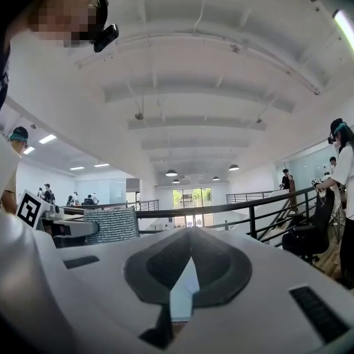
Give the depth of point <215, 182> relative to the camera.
7.18 meters

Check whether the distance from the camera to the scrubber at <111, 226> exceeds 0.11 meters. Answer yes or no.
Yes

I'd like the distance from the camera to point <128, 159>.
4.05 meters

